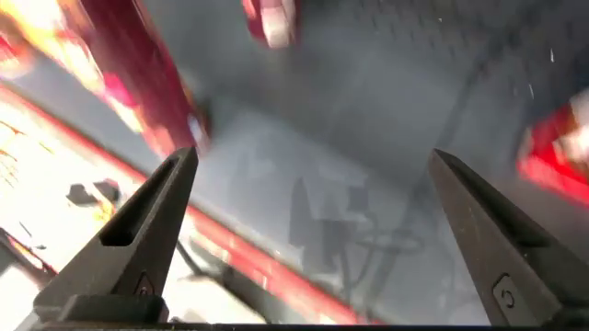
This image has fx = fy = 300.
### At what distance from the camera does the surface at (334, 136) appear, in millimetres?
331 mm

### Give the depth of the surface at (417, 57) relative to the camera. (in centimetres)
35.8 cm

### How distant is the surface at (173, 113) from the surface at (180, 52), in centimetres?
15.0 cm

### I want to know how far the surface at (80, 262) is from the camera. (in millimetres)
71 mm

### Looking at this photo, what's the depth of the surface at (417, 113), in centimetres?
33.7 cm

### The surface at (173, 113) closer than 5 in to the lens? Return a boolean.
false

